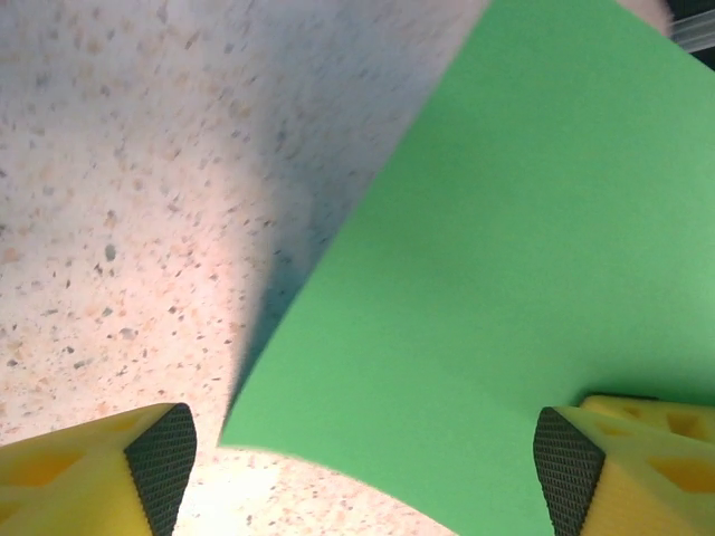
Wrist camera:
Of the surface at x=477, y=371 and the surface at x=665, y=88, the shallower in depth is the surface at x=665, y=88.
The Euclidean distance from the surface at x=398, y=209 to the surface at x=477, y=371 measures 7 cm.
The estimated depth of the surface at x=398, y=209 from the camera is 14 cm.
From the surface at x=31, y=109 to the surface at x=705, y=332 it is 22 cm.
